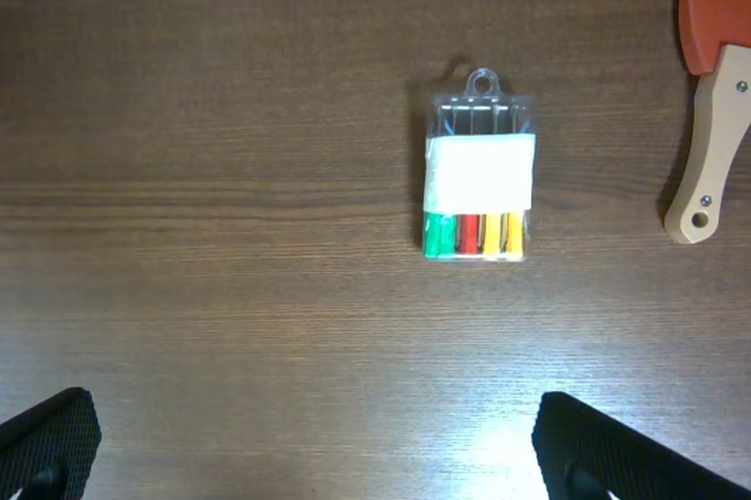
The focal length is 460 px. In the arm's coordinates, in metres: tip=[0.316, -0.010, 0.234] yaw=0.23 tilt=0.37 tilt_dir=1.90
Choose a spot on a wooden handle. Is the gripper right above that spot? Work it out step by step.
Wooden handle: at (730, 98)
Where the gripper would land: (326, 271)
Error right in the image ≈ 0.265 m
Error up in the image ≈ 0.120 m
Image right, in the arm's axes = (cos(yaw), sin(yaw)) = (cos(0.23), sin(0.23)) = (0.974, 0.228)
Image up, in the arm's axes = (-sin(yaw), cos(yaw)) = (-0.228, 0.974)
Move = error right × image right + error up × image up = 0.265 × (0.974, 0.228) + 0.120 × (-0.228, 0.974) = (0.231, 0.177) m
Target = tip + move = (0.316, -0.010) + (0.231, 0.177) = (0.547, 0.167) m
Distance to move = √(0.231² + 0.177²) = 0.291 m
Lined up (within 0.02 m)? 0.291 ≥ 0.02, so no
